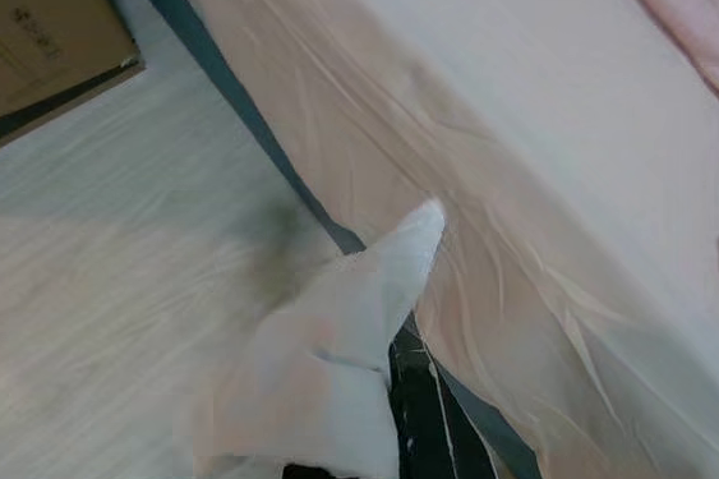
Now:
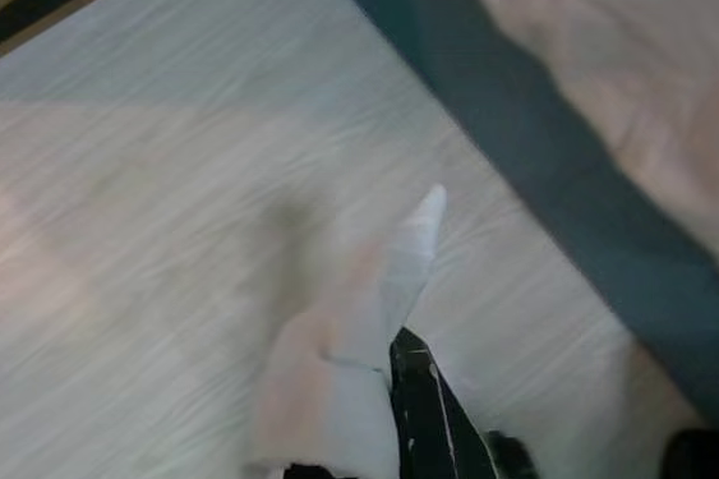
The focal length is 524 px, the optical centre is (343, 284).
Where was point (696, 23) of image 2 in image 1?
hidden
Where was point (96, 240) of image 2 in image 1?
[29, 338]
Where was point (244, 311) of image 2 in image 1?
[156, 400]
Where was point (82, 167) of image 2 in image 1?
[18, 274]
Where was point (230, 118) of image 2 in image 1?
[149, 234]
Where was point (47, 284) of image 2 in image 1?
out of view
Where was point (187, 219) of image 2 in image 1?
[109, 320]
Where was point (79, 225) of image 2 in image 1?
[14, 324]
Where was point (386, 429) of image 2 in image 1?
on the gripper
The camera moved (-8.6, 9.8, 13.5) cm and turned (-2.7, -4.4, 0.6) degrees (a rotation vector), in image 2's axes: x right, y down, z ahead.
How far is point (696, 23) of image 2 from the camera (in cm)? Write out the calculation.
Match in image 1: hidden, so can't triangulate
Depth ≈ 27.3 cm
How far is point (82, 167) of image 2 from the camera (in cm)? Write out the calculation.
Match in image 1: (18, 274)
Lens distortion: small
Without the rotation = (18, 274) rotated by (2.7, 4.4, -0.6) degrees = (71, 253)
Disparity in y = 253 - 167 = 86 px
Pixels from centre = 253 - 284 = -31 px
Depth = (focal length * move down - pixels from centre * move ahead) / disparity = (524 * 9.8 - (-31) * 13.5) / 86 = (5135.2 - (-418.5)) / 86 = 5553.7 / 86 = 64.6 cm
